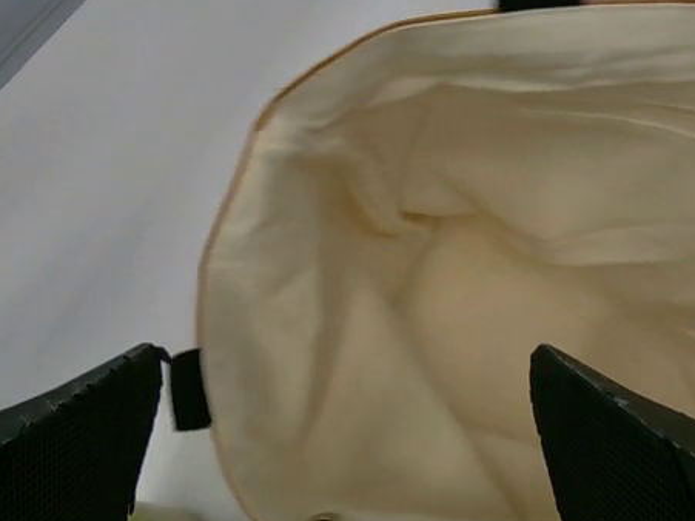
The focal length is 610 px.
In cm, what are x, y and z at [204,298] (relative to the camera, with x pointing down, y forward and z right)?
(1.7, 26.5, -6.2)

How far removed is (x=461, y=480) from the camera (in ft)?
1.078

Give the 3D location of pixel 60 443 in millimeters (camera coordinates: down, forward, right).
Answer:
(30, 99, -47)

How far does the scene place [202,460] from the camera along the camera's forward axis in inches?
17.78

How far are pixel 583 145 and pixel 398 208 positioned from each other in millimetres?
146

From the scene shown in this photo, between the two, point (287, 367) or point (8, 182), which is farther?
point (8, 182)

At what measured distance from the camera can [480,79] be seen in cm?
25.5

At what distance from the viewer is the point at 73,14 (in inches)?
26.81

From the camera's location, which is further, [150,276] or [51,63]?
[51,63]

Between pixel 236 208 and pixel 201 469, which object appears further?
pixel 201 469

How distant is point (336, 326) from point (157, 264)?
10.36 inches

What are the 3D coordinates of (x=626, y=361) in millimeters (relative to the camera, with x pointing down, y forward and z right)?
(73, 432, 203)

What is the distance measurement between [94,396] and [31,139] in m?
0.580

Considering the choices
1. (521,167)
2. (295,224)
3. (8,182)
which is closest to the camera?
(295,224)

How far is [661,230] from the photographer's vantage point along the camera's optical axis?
31.9 cm

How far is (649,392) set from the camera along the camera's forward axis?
0.416 metres

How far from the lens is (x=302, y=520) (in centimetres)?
25.1

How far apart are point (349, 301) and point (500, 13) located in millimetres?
170

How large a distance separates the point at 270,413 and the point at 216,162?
346mm

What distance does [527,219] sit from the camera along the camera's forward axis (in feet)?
1.219

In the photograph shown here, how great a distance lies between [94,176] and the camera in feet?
1.896

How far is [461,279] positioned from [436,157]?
0.521 ft

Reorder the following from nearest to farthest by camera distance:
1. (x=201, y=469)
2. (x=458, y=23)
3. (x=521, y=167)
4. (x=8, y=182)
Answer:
1. (x=458, y=23)
2. (x=521, y=167)
3. (x=201, y=469)
4. (x=8, y=182)
